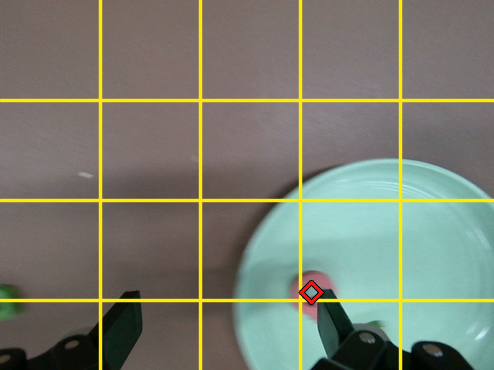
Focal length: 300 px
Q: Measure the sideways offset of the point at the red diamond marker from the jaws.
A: 0.057m to the right.
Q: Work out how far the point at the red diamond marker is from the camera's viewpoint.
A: 0.217m.
